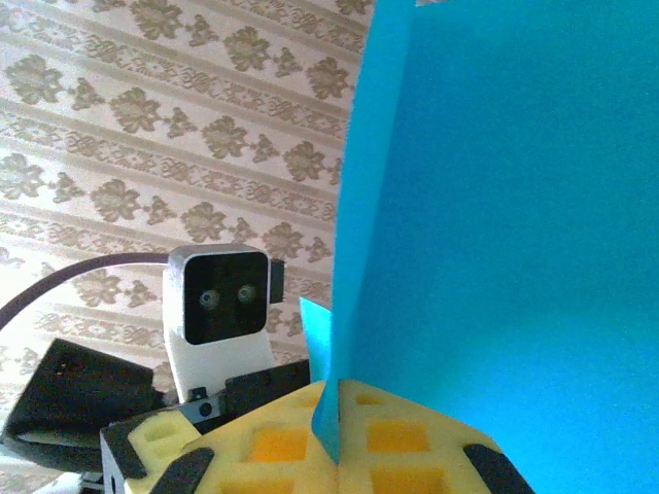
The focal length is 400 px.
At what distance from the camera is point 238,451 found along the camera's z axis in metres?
0.063

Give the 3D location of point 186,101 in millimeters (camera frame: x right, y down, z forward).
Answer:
(-227, -226, 622)

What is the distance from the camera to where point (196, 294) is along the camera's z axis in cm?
17.9

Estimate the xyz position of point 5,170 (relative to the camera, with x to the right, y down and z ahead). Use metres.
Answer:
(-0.476, -0.111, 0.578)

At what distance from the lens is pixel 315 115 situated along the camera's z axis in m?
0.672

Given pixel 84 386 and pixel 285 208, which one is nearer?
pixel 84 386

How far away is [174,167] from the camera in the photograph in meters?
0.634

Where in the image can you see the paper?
[515,206]

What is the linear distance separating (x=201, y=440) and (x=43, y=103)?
69.1 cm

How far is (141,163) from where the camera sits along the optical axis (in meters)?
0.622

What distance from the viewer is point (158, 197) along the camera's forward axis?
2.088ft

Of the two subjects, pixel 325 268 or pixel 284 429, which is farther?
pixel 325 268

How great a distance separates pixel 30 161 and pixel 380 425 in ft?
2.305

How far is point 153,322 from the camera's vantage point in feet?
2.175

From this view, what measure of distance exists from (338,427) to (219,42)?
67.3 centimetres

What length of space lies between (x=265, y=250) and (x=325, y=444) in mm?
638

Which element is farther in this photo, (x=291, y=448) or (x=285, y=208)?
(x=285, y=208)

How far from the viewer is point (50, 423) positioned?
196 mm
